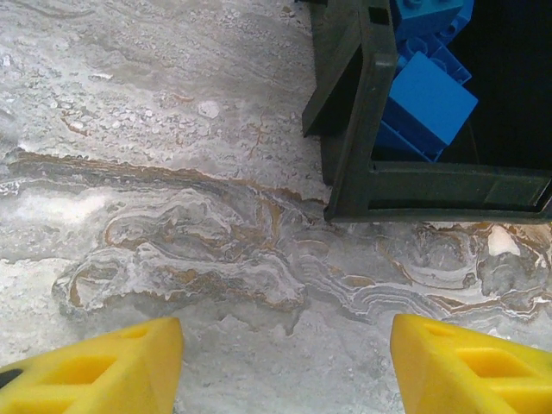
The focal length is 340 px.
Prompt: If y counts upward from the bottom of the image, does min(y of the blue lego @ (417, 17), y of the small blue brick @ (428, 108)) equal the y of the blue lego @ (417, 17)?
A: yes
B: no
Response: B: no

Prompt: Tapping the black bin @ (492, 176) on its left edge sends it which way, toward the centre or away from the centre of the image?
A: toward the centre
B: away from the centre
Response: B: away from the centre

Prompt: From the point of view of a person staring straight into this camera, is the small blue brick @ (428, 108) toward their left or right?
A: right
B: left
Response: B: left

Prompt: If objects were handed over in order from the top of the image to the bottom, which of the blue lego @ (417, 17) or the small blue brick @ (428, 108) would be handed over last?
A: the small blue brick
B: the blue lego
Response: A: the small blue brick

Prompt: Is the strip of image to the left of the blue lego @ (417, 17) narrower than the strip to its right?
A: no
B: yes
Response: A: no

